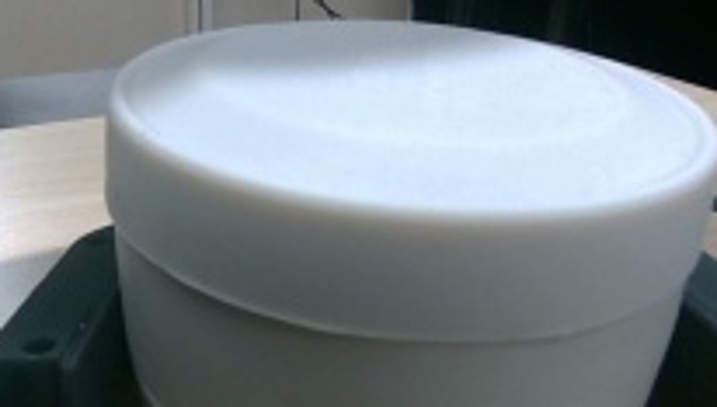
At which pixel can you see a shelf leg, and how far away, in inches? I don't see any shelf leg in this image.
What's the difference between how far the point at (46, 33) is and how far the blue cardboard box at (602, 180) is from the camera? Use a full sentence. There isn't a blue cardboard box in this view.
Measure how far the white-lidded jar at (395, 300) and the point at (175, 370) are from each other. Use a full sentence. The segment joining the white-lidded jar at (395, 300) and the point at (175, 370) has a length of 0.9 inches.
